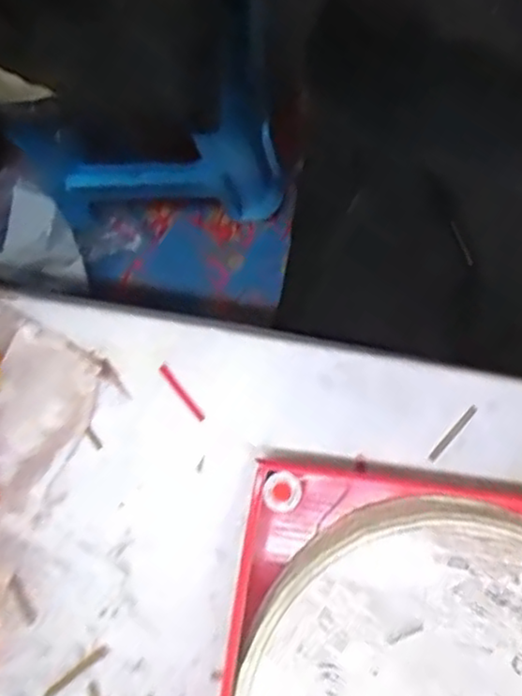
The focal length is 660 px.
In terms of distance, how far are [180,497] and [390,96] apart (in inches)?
11.48

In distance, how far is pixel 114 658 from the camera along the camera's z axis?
38.8 centimetres

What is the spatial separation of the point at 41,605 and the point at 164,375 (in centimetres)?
14.2

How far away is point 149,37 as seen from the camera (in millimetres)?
445

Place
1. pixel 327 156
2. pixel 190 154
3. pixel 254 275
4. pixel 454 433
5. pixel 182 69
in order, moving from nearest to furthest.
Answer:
pixel 454 433
pixel 327 156
pixel 182 69
pixel 190 154
pixel 254 275

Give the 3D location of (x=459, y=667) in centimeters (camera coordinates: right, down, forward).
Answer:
(9.7, 15.3, 32.5)

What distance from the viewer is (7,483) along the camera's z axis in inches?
15.98

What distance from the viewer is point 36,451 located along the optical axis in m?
0.406

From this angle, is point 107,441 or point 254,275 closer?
point 107,441

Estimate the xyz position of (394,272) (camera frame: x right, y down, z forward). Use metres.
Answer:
(0.096, -0.054, 0.466)

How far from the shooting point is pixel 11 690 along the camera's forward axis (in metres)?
0.390

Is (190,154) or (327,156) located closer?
(327,156)

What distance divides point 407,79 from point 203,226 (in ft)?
2.440

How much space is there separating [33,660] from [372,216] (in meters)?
0.339

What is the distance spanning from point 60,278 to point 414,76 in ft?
2.584

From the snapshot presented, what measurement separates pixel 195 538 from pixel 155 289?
81.6 cm

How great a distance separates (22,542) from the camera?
0.397 meters

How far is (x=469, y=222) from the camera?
457 mm

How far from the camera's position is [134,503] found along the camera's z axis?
39.6cm

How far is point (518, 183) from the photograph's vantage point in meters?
0.447

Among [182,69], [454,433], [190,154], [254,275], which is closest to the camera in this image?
[454,433]

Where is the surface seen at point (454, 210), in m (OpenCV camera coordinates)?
(0.138, -0.098, 0.456)
